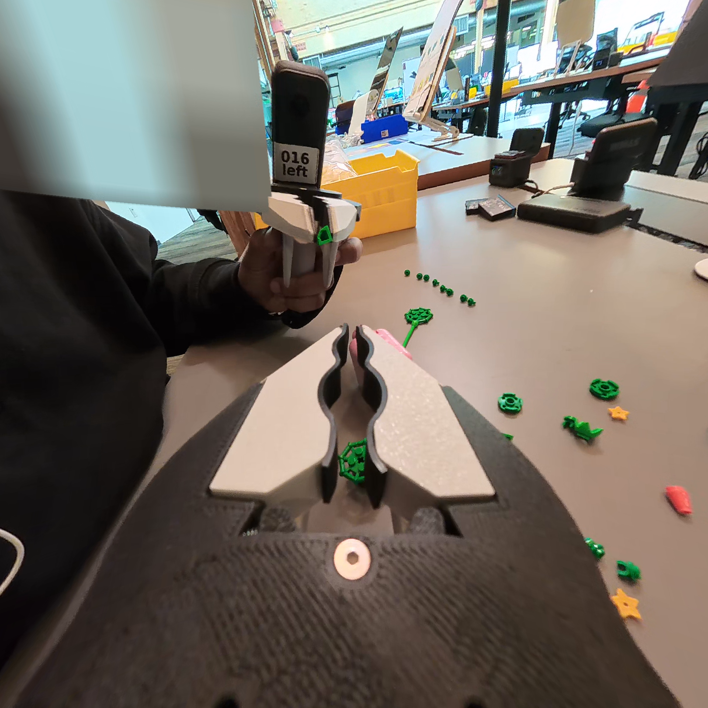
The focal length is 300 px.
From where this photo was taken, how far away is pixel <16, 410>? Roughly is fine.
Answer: 19 centimeters
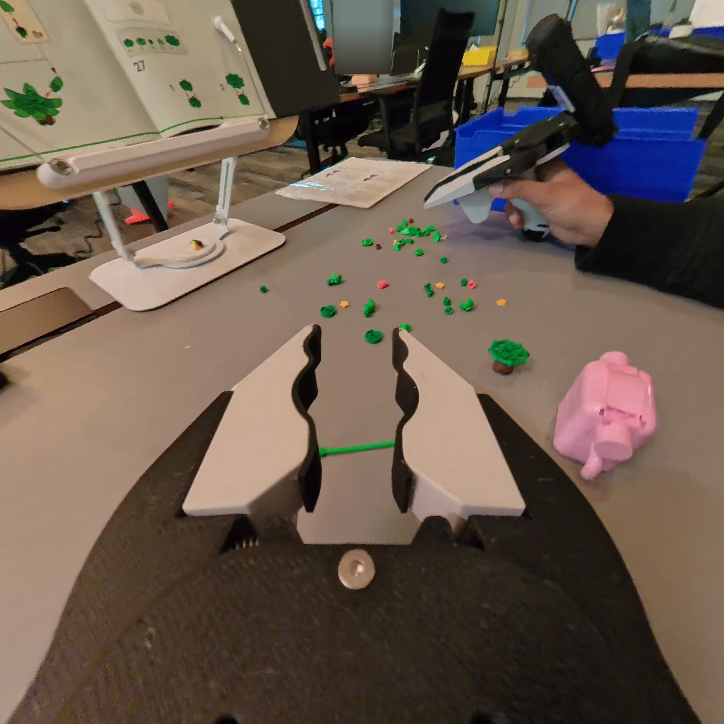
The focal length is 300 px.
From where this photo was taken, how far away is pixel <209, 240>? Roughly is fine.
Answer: 43 centimeters
